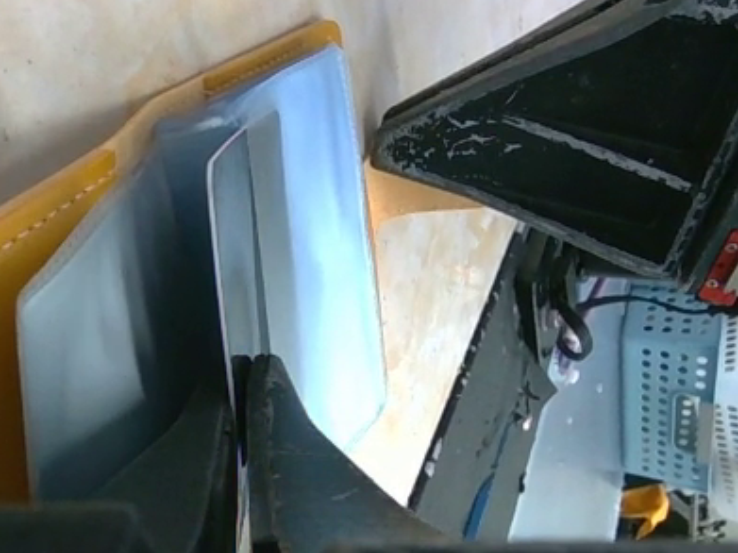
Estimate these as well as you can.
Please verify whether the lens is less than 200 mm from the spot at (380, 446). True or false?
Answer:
false
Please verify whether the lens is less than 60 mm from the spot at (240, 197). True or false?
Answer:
false
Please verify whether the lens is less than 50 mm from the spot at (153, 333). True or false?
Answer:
false
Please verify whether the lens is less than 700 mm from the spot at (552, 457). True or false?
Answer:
true
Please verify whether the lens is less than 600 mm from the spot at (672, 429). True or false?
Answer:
false
